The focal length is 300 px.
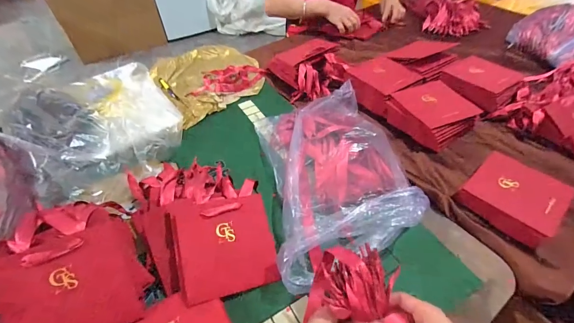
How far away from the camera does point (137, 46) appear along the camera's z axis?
7.146 ft

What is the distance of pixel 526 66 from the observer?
912 mm

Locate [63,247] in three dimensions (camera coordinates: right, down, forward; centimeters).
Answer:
(-29.0, 11.1, 39.2)

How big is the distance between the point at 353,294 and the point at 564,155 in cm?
56.4

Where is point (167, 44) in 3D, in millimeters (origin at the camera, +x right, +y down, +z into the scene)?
(-888, -875, 2247)

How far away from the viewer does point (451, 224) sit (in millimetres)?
504

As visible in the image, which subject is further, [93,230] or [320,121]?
[320,121]

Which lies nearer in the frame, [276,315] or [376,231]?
[276,315]

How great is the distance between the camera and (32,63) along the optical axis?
182.1 centimetres

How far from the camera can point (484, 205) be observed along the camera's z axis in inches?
20.55

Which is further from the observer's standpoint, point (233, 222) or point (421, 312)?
point (233, 222)

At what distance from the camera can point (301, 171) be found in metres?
0.592

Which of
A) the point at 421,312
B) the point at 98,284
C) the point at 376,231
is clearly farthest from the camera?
the point at 376,231

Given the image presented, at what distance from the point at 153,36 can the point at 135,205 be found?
2.039 metres

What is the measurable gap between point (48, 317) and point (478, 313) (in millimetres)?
573

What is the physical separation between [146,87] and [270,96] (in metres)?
0.330

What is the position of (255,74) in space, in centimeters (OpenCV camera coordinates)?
(-9.1, -25.3, 88.2)

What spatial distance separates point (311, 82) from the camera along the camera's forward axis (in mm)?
780

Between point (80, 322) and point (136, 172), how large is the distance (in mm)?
290

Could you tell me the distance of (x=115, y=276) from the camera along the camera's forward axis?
0.415 m

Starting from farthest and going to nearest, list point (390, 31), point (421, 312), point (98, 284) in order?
point (390, 31), point (98, 284), point (421, 312)

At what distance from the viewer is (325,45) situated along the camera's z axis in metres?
0.849

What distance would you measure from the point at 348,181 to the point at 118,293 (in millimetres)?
401
